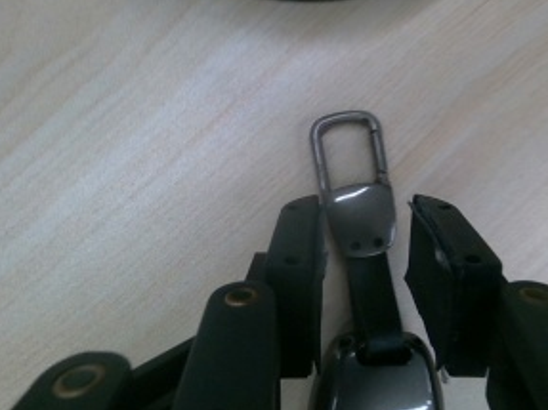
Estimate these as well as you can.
> Tell me how far into the scene the spot at pixel (111, 203) sits, measured from the camera. Use millimeters. A rough figure will do. Tell me briefly.
Somewhere near 125 mm.
> What's the range from the camera to the spot at pixel (4, 327) (millimeters)? A rough figure will do. Answer in a sentence.
I'd say 127 mm.
> distance from camera to the spot at pixel (23, 365) (millimeters)? A rough figure will do. Tell me briefly.
Estimated at 128 mm.
> What depth would a depth sensor at the camera report for the spot at pixel (466, 67) (millimeters)? A rough figure will do. Tell me briefly.
Somewhere near 125 mm.
> What's the 3D distance the spot at pixel (4, 327) to the spot at pixel (111, 203) (millimeters)? A rough figure will do. Answer in a sentence.
They're about 46 mm apart.
> What's the depth of the spot at pixel (497, 395) in this frame (millimeters)? A rough figure will do. Tell me briefly.
66 mm or so.
> Is the gap between the camera and the spot at pixel (495, 149) smaller than 90 mm? Return a boolean.
False
